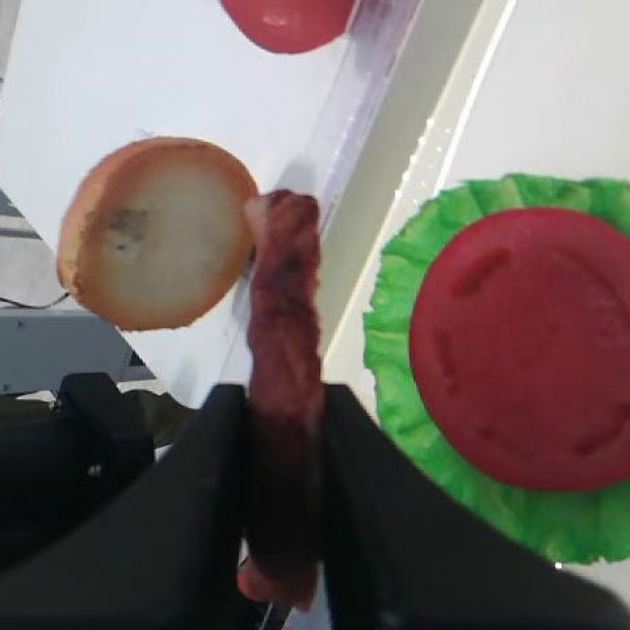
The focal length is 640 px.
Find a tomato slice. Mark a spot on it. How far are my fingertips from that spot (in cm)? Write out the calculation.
Where the fingertips would meet: at (279, 426), depth ≈ 12.2 cm
Tomato slice: at (547, 341), depth ≈ 18.5 cm
Ahead = object depth - fingertip depth = 18.5 - 12.2 = 6.3 cm
Right of the fingertips ≈ 7.7 cm
Down from the fingertips ≈ -1.2 cm
Straight-line distance = √(ahead² + right² + down²) = √(6.3² + 7.7² + (-1.2)²) = 10.0 cm
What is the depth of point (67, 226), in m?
0.26
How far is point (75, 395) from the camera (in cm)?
45.2
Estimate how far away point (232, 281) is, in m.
0.32
